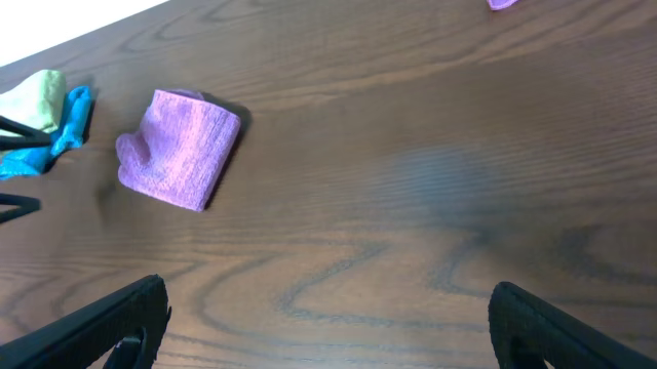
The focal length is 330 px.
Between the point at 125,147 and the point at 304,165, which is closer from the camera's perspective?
the point at 304,165

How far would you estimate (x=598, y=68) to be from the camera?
0.975 ft

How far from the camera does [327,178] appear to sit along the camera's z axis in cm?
34.5

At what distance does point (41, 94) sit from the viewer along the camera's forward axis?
20.58 inches

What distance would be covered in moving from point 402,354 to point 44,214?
0.532 meters

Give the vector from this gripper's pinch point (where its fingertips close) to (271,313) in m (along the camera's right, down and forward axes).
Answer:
(-0.049, 0.084, 0.209)

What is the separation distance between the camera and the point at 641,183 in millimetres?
249

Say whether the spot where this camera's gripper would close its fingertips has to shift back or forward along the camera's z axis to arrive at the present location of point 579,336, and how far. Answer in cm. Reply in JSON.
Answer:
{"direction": "back", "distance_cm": 3.2}

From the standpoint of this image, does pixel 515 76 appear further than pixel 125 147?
No

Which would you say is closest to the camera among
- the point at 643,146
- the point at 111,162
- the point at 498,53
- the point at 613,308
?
the point at 613,308

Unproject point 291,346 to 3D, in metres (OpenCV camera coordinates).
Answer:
(-0.029, 0.141, 0.284)

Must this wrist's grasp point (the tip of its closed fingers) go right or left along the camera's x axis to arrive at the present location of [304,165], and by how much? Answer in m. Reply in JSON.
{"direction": "left", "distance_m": 0.023}

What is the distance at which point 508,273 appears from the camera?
0.253m

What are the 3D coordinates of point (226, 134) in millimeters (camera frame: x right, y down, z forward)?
(-115, -56, 387)

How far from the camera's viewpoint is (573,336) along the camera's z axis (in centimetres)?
6.3

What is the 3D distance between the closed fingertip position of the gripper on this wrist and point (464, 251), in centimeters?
21.0

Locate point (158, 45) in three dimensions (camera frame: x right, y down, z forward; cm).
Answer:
(-29.4, -24.3, 58.3)

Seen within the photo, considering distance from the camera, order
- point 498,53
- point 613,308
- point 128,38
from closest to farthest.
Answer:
1. point 613,308
2. point 498,53
3. point 128,38

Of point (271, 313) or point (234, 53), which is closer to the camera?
point (271, 313)

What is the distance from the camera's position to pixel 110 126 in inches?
20.61

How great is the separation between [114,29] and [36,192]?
36.4 cm

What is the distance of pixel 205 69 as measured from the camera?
0.503 meters

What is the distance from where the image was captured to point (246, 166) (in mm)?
390

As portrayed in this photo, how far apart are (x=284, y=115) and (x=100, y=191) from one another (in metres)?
0.290

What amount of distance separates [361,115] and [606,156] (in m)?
0.217

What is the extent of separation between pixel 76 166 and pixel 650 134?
27.06 inches

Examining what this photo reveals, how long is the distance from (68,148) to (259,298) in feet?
1.490
